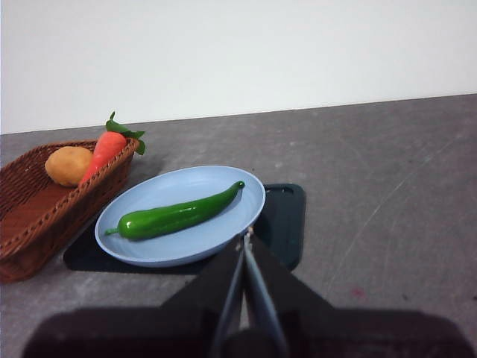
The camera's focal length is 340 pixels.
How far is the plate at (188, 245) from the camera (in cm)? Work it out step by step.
Physical size ~ 18.7 cm
Edges: (98, 244), (264, 189)
Apparent size = sqrt((264 - 98)**2 + (244 - 189)**2) = 175 px
Distance from the camera = focal length * physical size / apparent size = 340 * 18.7 / 175 = 36.3 cm
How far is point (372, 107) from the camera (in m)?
0.684
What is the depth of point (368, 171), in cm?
45.9
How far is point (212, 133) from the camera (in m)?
0.686
